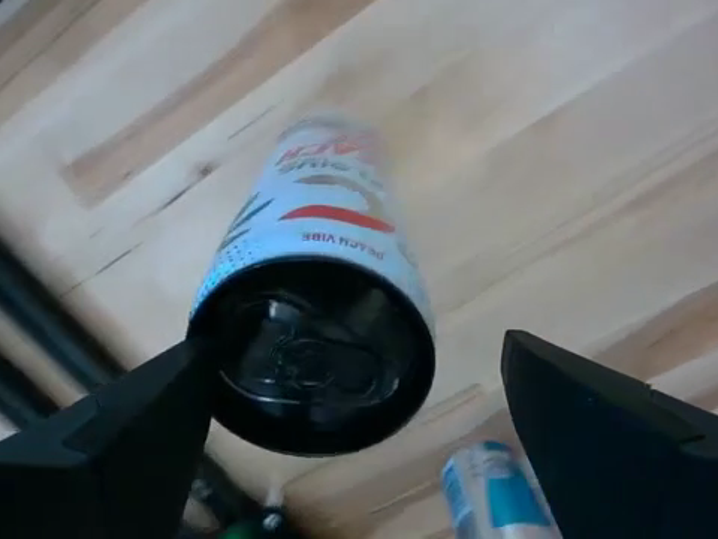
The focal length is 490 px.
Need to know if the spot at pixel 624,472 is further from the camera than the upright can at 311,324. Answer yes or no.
no
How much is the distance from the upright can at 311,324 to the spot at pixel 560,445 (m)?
approx. 0.051 m
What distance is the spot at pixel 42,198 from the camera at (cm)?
approx. 23.7 cm
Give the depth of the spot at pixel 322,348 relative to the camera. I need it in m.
approx. 0.104 m
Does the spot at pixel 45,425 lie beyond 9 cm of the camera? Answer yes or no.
no
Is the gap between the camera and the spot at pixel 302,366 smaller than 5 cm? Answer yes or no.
no
